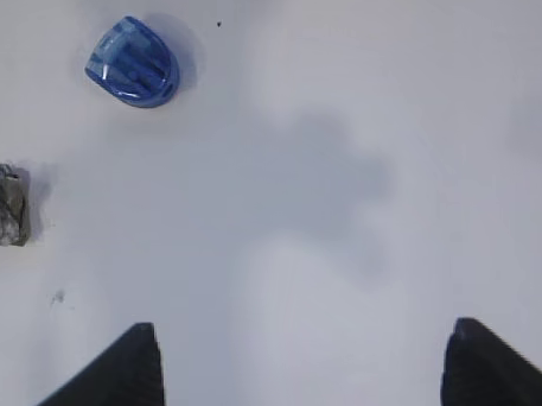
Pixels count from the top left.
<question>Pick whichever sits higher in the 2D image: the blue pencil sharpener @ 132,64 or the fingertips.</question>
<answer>the blue pencil sharpener @ 132,64</answer>
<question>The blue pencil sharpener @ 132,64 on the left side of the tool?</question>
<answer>yes</answer>
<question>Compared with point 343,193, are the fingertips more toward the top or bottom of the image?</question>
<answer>bottom</answer>
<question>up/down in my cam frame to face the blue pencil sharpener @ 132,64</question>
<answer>up</answer>
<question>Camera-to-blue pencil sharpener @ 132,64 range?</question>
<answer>280 mm</answer>
